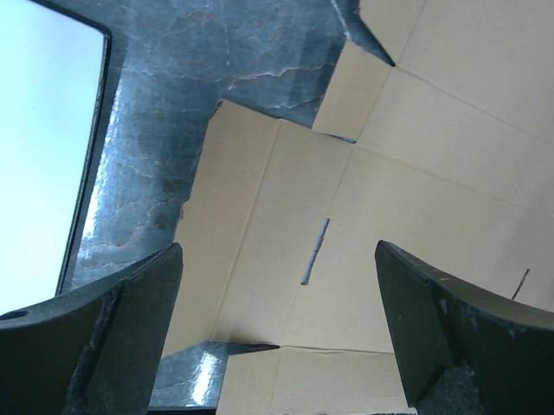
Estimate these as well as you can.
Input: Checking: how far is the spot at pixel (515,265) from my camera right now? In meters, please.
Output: That's 0.354 meters.
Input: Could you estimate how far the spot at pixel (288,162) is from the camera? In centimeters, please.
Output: The camera is 24.2 centimeters from the spot at pixel (288,162).
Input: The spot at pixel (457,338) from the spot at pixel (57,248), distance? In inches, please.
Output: Around 8.3 inches.
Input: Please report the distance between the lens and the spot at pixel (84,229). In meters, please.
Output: Depth: 0.214 meters.
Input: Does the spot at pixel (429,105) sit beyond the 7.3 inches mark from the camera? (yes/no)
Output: Yes.
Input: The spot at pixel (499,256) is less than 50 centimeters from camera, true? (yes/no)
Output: Yes.
